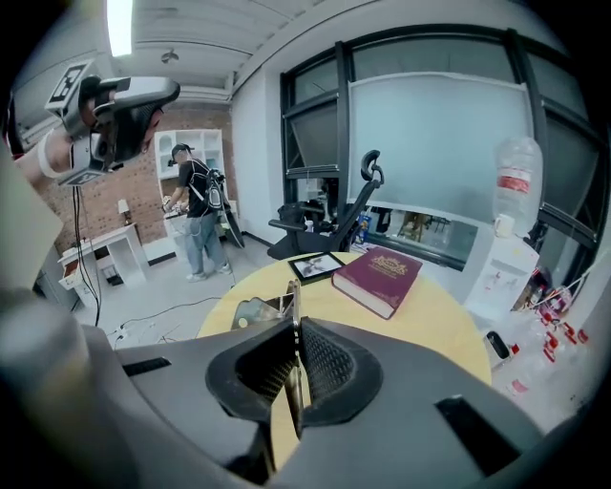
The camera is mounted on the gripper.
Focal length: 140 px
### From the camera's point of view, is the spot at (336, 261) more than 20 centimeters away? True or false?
true

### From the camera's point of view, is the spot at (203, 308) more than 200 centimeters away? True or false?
false

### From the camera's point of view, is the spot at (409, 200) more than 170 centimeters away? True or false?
false

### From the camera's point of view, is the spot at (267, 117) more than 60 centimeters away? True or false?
true

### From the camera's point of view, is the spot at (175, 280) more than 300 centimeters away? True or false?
false

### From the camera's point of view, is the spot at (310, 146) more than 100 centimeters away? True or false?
true

